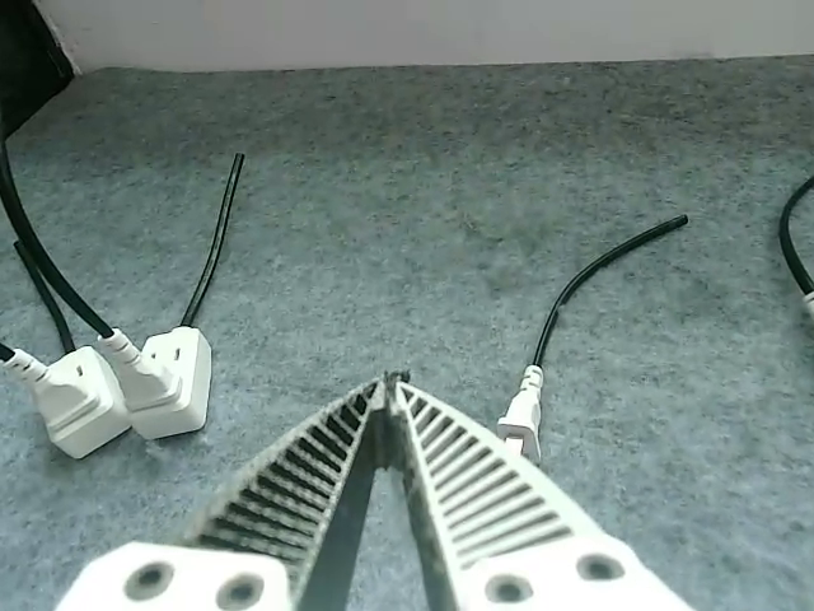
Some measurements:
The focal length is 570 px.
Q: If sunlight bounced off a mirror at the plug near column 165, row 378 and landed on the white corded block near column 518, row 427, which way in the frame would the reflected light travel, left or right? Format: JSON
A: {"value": "right"}
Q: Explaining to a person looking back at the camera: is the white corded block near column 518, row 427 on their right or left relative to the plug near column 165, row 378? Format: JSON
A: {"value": "left"}
